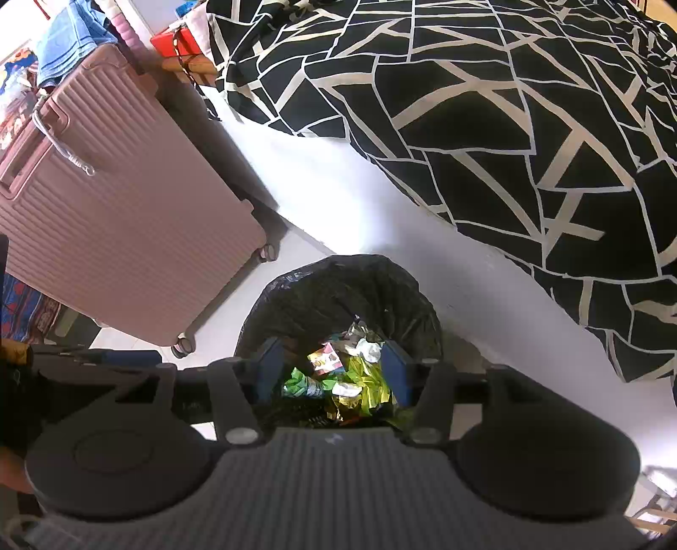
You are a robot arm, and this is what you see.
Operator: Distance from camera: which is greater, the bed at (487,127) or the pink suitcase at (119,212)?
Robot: pink suitcase
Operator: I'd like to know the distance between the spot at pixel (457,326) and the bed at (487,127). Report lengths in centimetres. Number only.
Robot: 50
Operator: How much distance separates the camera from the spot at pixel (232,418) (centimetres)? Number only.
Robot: 6
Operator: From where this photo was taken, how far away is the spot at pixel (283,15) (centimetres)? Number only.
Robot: 28
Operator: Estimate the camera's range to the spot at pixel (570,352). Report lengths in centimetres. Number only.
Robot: 33
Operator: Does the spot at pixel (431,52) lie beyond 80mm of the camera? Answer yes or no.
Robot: yes
